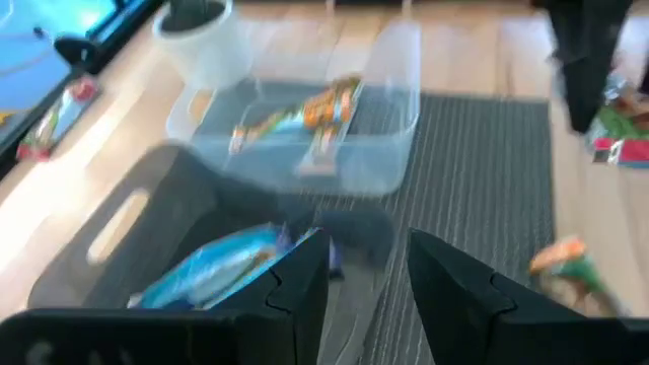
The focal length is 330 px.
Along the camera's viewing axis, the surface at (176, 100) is 408 mm out.
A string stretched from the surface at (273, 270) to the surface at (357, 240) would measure 197 mm.
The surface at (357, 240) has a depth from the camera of 266 mm.
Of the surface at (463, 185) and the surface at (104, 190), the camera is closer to the surface at (463, 185).
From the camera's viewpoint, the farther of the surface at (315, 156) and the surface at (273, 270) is the surface at (315, 156).
